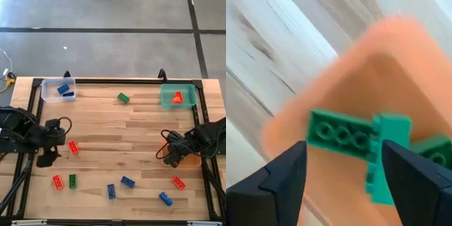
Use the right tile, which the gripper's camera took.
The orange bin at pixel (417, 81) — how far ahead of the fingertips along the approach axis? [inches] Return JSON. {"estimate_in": 3.3}
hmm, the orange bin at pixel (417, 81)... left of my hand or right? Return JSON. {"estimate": "right"}
